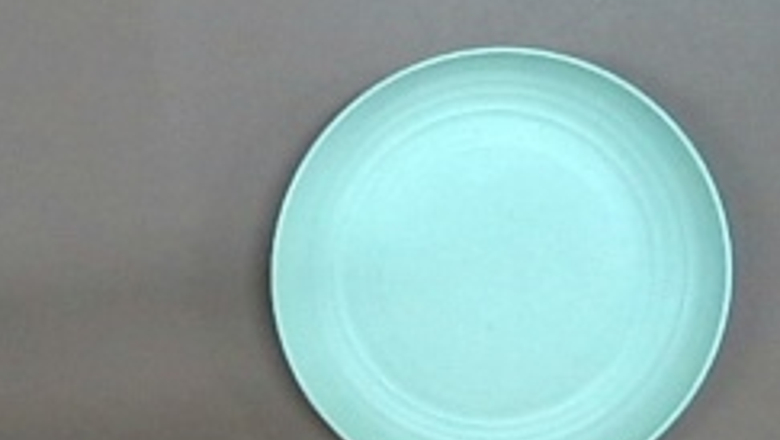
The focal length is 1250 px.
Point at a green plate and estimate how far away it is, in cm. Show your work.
Pixel: (499, 271)
Edges: (342, 113), (662, 433)
Size in pixels = sqrt((662 - 342)^2 + (433 - 113)^2) = 453 px
Physical size ≈ 22.7 cm
Depth = focal length * physical size / size in pixels = 1250 * 22.7 / 453 = 62.6 cm
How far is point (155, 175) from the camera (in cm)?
64.7
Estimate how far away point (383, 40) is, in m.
0.630
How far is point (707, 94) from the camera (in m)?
0.620
